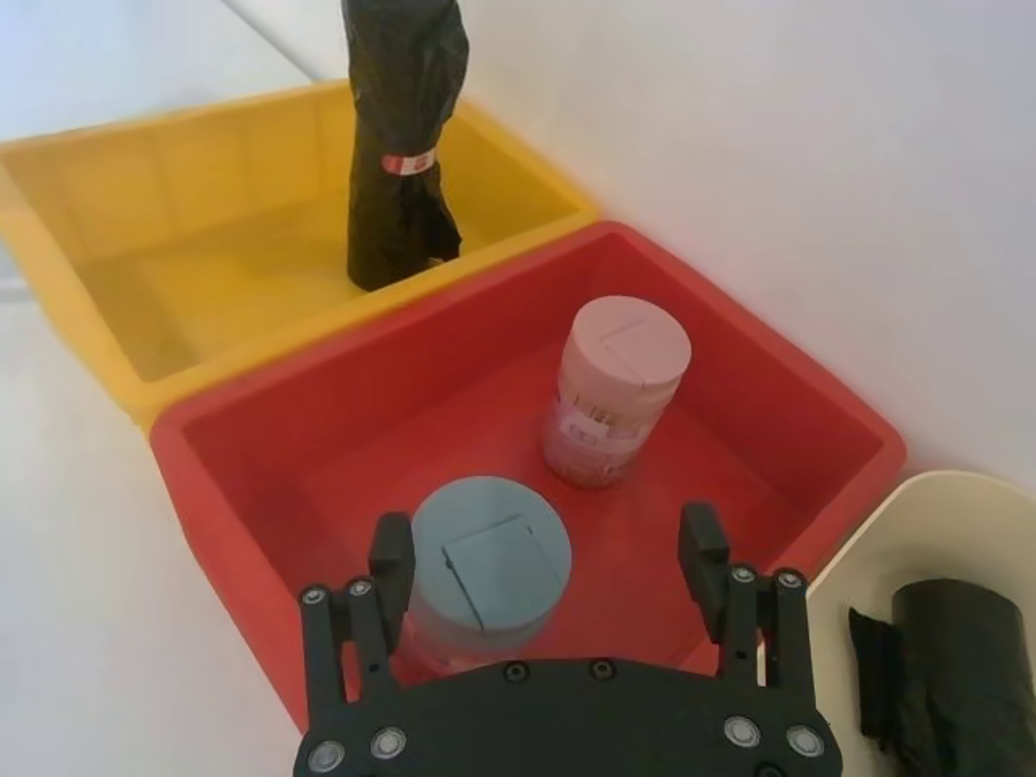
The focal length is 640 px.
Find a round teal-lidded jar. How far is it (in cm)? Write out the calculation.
Location: (486, 572)
Edges: (487, 653), (494, 476)
Apparent span = sqrt((494 - 487)^2 + (653 - 476)^2) = 177 px
Actual span ≈ 5.1 cm
Depth = focal length * actual span / apparent span = 640 * 5.1 / 177 = 18.4 cm
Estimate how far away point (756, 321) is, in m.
0.30
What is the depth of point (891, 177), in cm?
24.1
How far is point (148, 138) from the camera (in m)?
0.31
